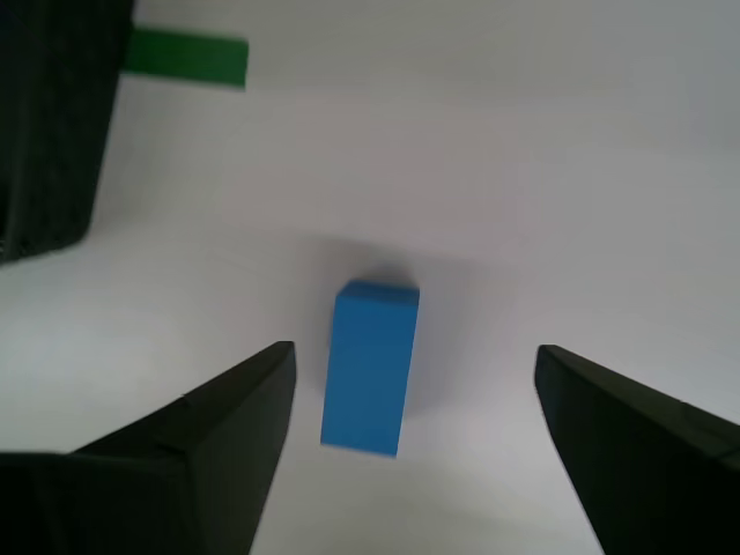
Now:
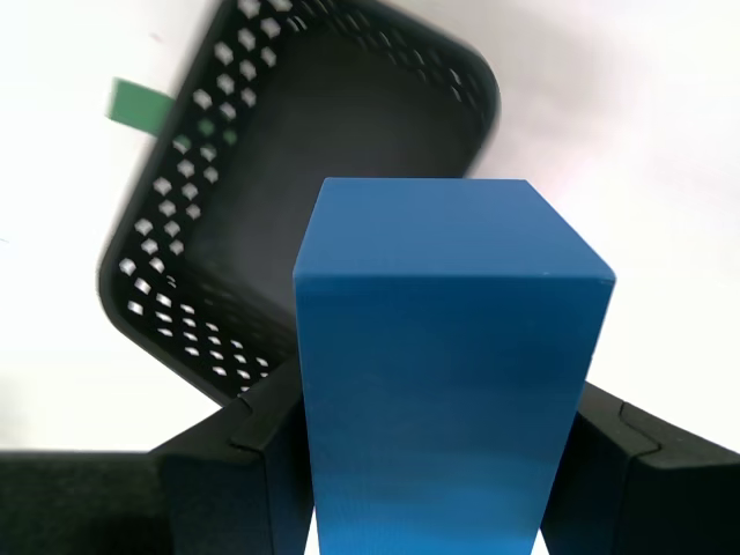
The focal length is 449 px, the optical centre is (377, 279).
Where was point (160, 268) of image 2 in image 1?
out of view
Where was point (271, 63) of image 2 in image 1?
out of view
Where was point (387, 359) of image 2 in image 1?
moved
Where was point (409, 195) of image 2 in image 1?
moved
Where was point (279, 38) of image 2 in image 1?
out of view
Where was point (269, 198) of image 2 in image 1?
out of view
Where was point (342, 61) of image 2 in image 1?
out of view
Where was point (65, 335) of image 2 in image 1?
out of view
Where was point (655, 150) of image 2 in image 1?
out of view
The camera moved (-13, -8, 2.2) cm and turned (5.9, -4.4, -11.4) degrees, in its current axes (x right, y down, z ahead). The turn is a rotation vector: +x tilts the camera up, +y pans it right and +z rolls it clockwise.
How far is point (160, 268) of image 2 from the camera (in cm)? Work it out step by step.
Same point in image 1: out of view, so can't triangulate
Depth ~ 24.8 cm
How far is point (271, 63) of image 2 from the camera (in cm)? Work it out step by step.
Same point in image 1: out of view, so can't triangulate
Depth ~ 24.0 cm
